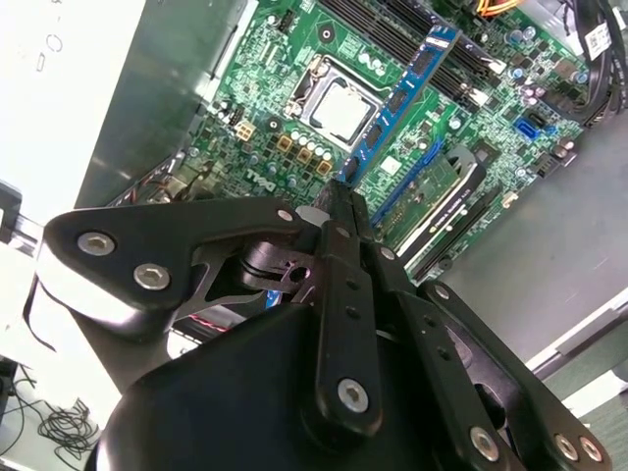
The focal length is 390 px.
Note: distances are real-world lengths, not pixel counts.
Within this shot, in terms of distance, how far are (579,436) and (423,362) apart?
0.040 m

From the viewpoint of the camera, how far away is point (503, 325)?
244mm

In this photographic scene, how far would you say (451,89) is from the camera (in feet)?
0.889

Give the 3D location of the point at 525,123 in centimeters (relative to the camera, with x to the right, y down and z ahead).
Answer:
(15.1, -7.8, 27.4)

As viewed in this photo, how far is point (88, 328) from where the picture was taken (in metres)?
0.071

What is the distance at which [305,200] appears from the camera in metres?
0.329

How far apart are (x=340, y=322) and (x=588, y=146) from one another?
278 mm

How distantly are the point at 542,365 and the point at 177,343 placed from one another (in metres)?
0.186

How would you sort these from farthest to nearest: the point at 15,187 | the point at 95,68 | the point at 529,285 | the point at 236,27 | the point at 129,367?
the point at 236,27, the point at 529,285, the point at 15,187, the point at 95,68, the point at 129,367

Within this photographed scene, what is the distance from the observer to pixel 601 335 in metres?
0.178

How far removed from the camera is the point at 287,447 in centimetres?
5.9

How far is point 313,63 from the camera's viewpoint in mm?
275

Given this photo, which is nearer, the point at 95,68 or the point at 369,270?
the point at 369,270

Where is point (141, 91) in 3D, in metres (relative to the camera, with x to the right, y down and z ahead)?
(-0.082, -0.068, 0.186)

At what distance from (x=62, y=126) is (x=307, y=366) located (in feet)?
0.528

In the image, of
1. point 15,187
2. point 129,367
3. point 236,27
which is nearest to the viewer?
point 129,367

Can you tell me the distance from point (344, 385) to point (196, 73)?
0.246m

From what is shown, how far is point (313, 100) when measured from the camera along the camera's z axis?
286 millimetres

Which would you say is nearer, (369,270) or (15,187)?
(369,270)

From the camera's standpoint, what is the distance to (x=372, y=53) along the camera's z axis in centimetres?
27.1

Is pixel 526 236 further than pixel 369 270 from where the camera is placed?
Yes

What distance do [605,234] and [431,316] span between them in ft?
0.635

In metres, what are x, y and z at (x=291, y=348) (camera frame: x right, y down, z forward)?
(-0.004, 0.023, 0.077)
